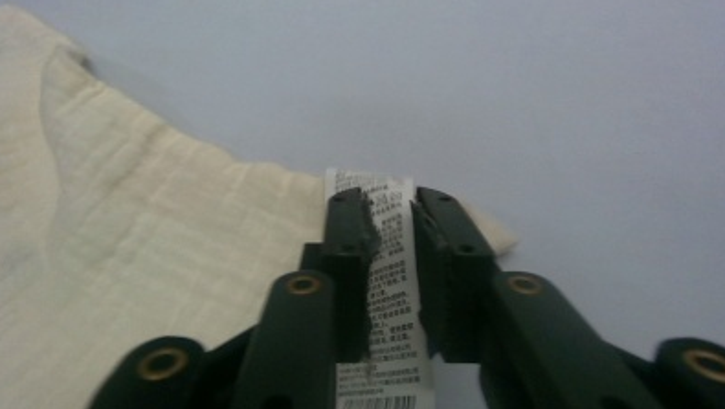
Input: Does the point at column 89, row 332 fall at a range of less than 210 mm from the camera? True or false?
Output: True.
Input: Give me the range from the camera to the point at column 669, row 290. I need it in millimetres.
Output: 120
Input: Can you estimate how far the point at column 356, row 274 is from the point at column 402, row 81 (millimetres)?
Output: 119
